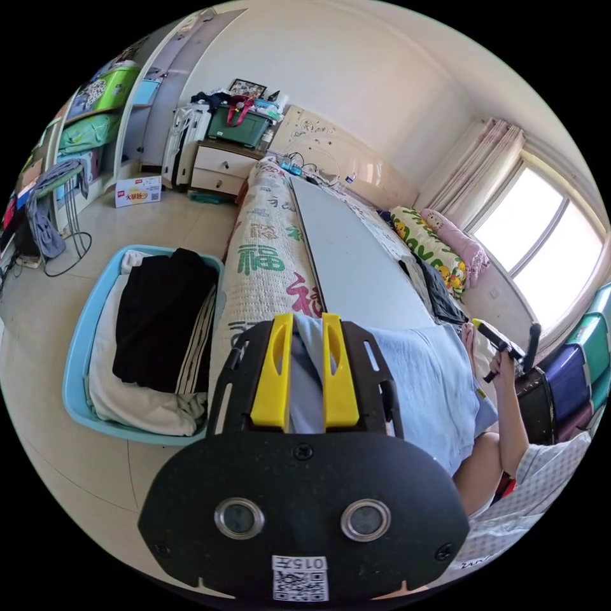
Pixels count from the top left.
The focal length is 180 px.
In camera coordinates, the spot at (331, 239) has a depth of 52.6 cm.
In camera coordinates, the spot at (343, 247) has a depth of 52.8 cm.
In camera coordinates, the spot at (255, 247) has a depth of 36.3 cm.
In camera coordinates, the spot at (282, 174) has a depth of 100.3 cm.
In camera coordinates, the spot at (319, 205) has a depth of 76.9 cm.
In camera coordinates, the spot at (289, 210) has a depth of 59.0 cm.
